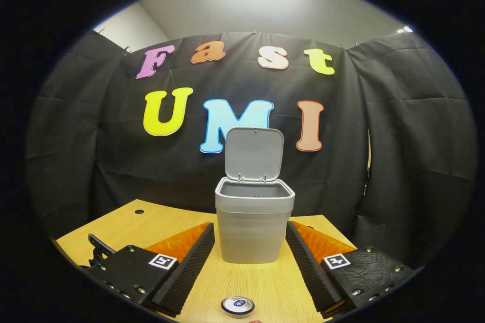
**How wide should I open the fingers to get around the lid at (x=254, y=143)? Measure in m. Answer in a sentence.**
The span of the lid at (x=254, y=143) from edge to edge is 0.191 metres.

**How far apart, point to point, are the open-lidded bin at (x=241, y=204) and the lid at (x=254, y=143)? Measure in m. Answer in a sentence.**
In the real scene, the open-lidded bin at (x=241, y=204) and the lid at (x=254, y=143) are separated by 0.239 metres, point to point.

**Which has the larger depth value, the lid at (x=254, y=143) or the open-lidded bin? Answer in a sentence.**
Given the lid at (x=254, y=143) and the open-lidded bin, the farther one from the lens is the lid.

